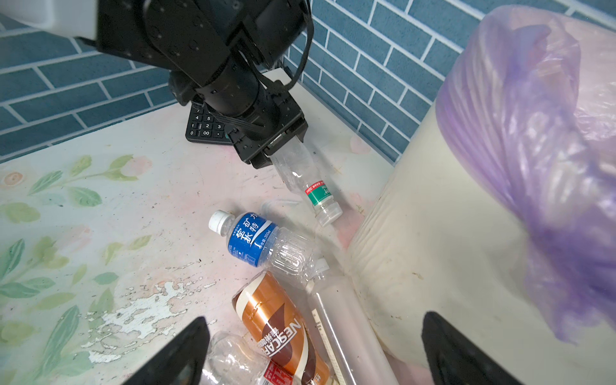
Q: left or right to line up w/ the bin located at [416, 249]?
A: Right
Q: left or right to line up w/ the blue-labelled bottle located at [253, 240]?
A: Left
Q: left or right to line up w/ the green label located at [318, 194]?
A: Right
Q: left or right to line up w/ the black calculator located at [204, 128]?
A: Left
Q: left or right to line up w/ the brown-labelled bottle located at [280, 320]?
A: Left
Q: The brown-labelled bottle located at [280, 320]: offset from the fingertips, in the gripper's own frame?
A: 3.6 cm left, 13.8 cm down and 10.4 cm forward
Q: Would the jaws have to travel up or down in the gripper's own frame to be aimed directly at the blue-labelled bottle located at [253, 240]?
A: Down
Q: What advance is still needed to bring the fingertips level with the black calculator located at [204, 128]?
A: 38.0 cm
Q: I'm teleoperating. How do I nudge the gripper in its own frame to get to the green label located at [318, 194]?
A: 1.2 cm right, 5.3 cm down and 23.8 cm forward
